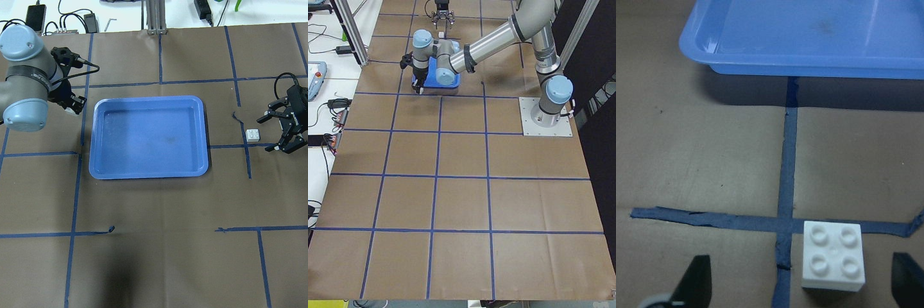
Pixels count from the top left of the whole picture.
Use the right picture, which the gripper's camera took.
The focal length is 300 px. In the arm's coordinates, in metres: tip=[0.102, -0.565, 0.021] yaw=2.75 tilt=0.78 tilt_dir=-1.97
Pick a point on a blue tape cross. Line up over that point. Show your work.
Blue tape cross: at (785, 224)
Where the gripper would land: (799, 261)
Error right in the picture ≈ -0.007 m
Error up in the picture ≈ 0.030 m
Picture right, in the arm's axes = (cos(yaw), sin(yaw)) = (cos(2.75), sin(2.75)) = (-0.924, 0.382)
Picture up, in the arm's axes = (-sin(yaw), cos(yaw)) = (-0.382, -0.924)
Move = error right × picture right + error up × picture up = -0.007 × (-0.924, 0.382) + 0.030 × (-0.382, -0.924) = (-0.005, -0.030) m
Target = tip + move = (0.102, -0.565) + (-0.005, -0.030) = (0.097, -0.595) m
Distance to move = √((-0.005)² + (-0.030)²) = 0.030 m
Lined up before moving (within 0.02 m)? 0.030 ≥ 0.02, so no
